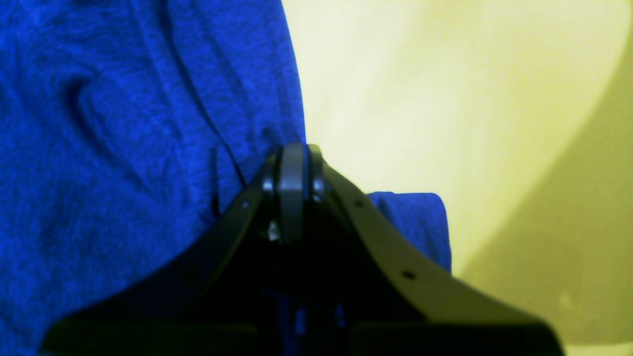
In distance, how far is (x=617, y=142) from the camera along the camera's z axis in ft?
0.438

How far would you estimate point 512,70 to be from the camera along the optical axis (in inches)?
5.02

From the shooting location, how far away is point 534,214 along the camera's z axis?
0.132 metres

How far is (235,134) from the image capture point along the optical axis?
0.390 ft

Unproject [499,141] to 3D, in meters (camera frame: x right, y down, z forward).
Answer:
(0.087, -0.018, 0.129)

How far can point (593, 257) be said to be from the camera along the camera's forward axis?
13.6 centimetres

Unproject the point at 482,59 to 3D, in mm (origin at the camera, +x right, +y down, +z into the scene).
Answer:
(78, -56, 126)

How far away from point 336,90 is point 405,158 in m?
0.044

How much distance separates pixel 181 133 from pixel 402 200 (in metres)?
0.101

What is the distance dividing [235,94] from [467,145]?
4.31 inches

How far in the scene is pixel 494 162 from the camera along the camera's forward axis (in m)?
0.129

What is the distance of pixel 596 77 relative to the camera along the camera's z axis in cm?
13.1

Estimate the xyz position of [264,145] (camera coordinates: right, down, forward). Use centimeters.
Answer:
(-2.3, -1.4, 11.8)

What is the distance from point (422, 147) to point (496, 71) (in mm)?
51

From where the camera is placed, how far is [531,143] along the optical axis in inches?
5.12

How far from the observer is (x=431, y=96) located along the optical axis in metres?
0.125

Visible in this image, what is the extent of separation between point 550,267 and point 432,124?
0.095 m

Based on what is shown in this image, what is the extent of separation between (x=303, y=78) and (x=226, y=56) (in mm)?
35
